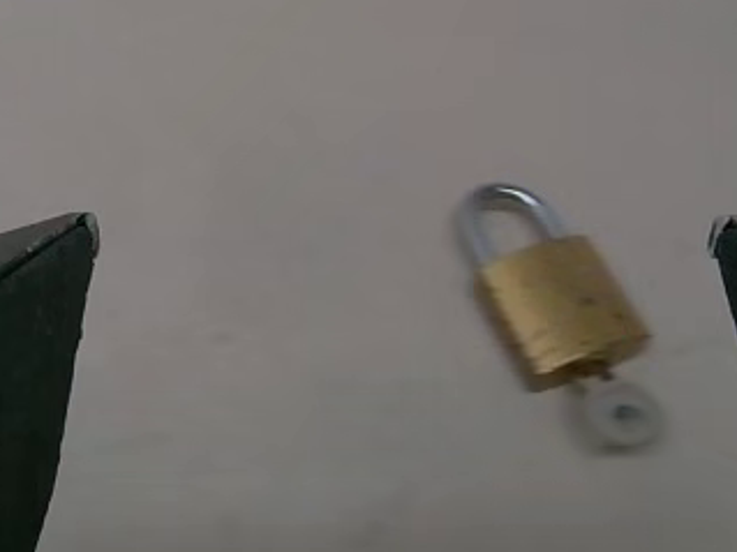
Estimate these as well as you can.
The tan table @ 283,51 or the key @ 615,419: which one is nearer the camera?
the key
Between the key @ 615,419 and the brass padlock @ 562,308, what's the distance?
approximately 2.0 centimeters
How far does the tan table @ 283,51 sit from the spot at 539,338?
approximately 8.5 centimeters
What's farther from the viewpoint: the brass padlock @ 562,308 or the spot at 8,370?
the brass padlock @ 562,308
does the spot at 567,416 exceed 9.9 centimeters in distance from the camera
yep
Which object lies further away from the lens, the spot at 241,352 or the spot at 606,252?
the spot at 606,252
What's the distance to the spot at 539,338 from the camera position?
approximately 15.5 centimeters
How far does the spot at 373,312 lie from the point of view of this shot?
approximately 15.9 centimeters
